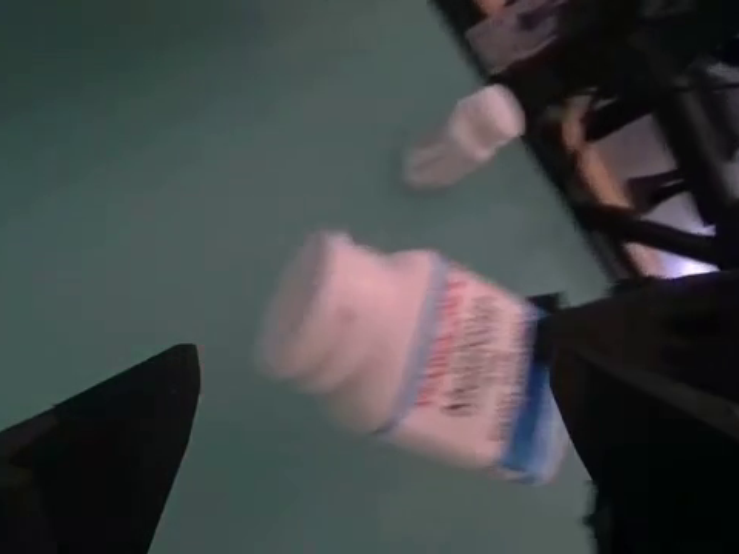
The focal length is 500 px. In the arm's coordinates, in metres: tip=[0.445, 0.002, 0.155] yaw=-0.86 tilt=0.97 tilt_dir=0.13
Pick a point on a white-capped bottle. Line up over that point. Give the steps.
White-capped bottle: at (397, 336)
Going straight down, the gripper lands at: (331, 381)
Error right in the picture ≈ 0.014 m
Error up in the picture ≈ 0.012 m
Picture right, in the arm's axes = (cos(yaw), sin(yaw)) = (cos(-0.86), sin(-0.86)) = (0.652, -0.758)
Picture up, in the arm's axes = (-sin(yaw), cos(yaw)) = (0.758, 0.652)
Move = error right × picture right + error up × picture up = 0.014 × (0.652, -0.758) + 0.012 × (0.758, 0.652) = (0.018, -0.003) m
New position = tip + move = (0.445, 0.002) + (0.018, -0.003) = (0.463, -0.001) m
Distance to move = √(0.018² + (-0.003)²) = 0.018 m
Lined up before the move (within 0.02 m)? 0.018 < 0.02, so yes
